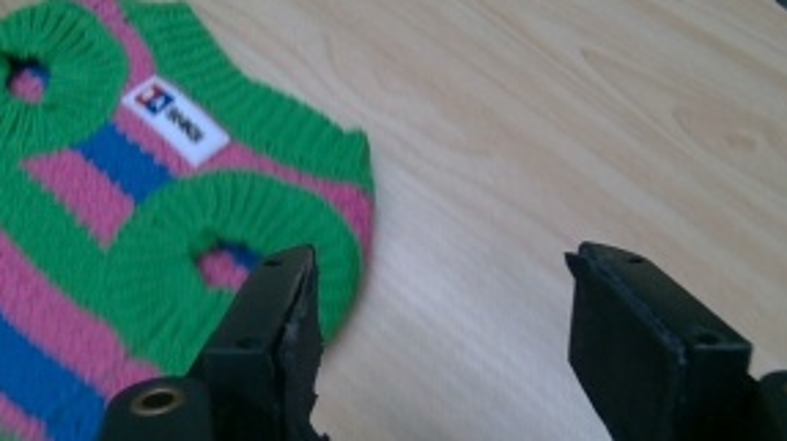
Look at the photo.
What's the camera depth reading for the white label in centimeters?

19 cm.

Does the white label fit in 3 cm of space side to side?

Yep.

